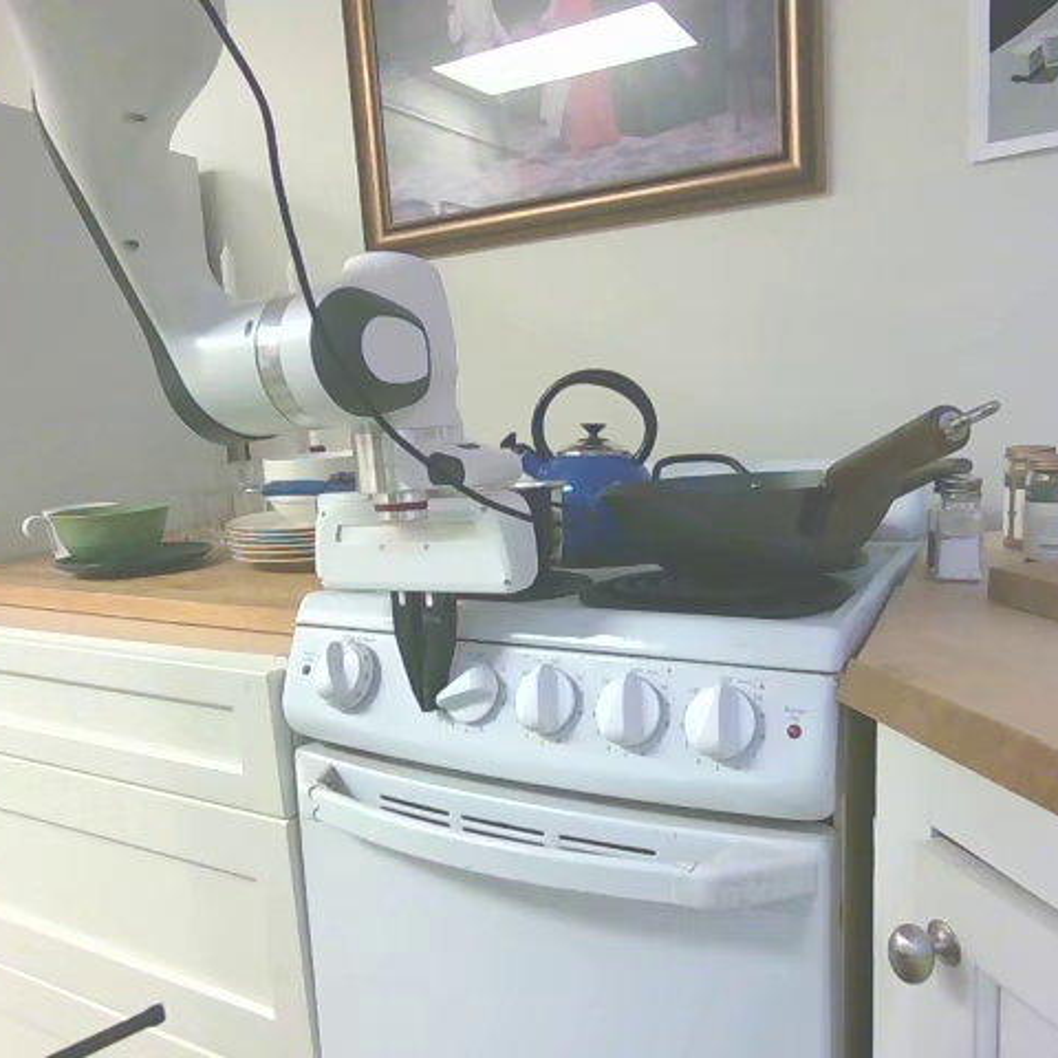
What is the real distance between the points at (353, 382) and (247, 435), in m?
0.11
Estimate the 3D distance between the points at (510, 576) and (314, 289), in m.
0.23
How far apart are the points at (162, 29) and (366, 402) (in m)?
0.22
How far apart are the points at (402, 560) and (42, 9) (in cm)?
39.4
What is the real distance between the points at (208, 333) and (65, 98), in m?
0.15
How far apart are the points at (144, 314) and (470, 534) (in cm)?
26.3
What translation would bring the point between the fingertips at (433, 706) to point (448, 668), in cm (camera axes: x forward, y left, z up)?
-0.5, -1.3, 3.1
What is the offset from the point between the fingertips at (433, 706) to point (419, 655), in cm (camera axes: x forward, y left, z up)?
-1.1, 0.9, 4.2
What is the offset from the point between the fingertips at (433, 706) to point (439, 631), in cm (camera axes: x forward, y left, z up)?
-2.2, -0.9, 6.3
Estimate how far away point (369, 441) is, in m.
0.64
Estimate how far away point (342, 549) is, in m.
0.71
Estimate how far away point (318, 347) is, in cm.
54.2
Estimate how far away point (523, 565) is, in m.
0.64
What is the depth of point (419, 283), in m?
0.64
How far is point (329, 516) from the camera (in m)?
0.71
